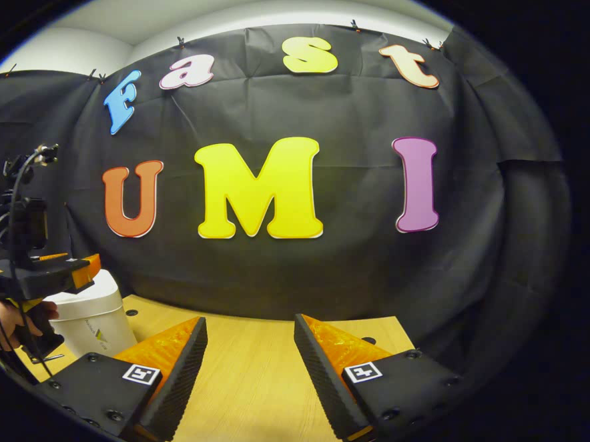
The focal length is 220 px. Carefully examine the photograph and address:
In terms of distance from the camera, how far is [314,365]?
3.72 inches

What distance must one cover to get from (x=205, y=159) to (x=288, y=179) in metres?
0.267

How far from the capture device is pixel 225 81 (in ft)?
1.895

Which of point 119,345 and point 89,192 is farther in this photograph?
point 89,192

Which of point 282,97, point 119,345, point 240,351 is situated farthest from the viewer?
point 282,97

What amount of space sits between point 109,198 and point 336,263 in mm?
886

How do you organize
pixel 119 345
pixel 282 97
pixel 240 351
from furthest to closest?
pixel 282 97 > pixel 240 351 > pixel 119 345

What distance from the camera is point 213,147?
58.3 cm

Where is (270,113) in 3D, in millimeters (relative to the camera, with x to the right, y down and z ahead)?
(-59, -373, 576)

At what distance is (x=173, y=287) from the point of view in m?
0.634

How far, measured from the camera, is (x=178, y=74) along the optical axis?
0.565 metres

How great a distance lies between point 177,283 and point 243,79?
2.801 ft

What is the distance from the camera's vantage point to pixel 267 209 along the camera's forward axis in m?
0.587

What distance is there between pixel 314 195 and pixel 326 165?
0.326 ft

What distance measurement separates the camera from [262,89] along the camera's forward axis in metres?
0.576

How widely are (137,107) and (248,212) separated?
2.388 feet

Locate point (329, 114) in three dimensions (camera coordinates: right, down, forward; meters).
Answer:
(0.118, -0.360, 0.566)

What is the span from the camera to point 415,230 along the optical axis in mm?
567

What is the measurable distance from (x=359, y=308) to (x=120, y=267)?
0.931 meters

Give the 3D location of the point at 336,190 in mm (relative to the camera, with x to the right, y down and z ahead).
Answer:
(114, -94, 573)

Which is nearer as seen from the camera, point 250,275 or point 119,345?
point 119,345

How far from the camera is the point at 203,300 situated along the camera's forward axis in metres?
0.652
